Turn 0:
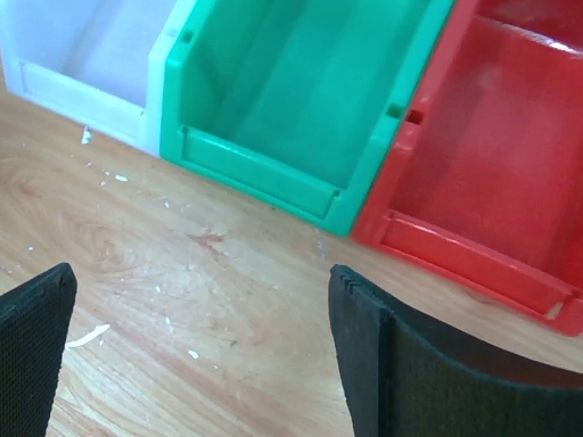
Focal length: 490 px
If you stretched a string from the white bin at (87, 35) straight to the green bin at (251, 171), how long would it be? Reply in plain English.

7.0 in or so.

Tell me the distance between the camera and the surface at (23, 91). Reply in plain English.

The camera is 11.8 in from the surface at (23, 91).

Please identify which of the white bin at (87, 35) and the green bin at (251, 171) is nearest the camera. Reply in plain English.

Going with the green bin.

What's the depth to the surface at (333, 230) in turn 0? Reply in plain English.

Looks like 10.7 in.

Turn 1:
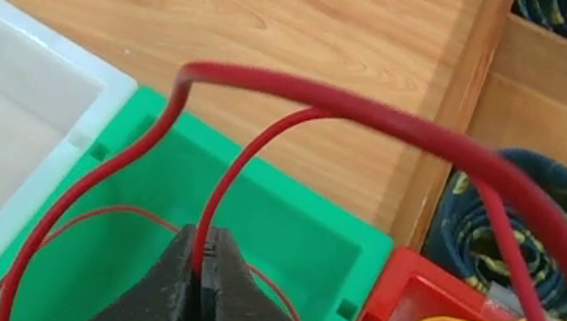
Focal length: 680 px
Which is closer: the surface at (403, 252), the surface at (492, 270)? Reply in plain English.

The surface at (403, 252) is the nearer one.

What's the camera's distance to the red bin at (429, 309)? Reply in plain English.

About 10.5 in.

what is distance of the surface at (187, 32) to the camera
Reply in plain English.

15.0 in from the camera.

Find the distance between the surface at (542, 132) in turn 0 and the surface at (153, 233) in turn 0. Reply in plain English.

Around 9.7 in, point to point.

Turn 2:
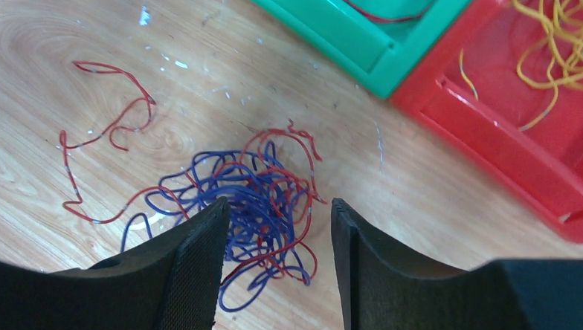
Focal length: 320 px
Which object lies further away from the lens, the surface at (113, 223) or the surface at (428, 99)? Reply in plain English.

The surface at (113, 223) is farther.

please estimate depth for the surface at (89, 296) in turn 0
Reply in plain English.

Around 12.1 in.

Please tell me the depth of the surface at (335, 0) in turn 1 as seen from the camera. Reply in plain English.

Estimated at 16.1 in.

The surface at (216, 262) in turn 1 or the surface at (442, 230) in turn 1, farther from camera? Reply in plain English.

Looks like the surface at (442, 230) in turn 1.

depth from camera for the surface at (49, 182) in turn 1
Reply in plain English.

9.8 in, roughly.

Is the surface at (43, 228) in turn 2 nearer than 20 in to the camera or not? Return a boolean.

True

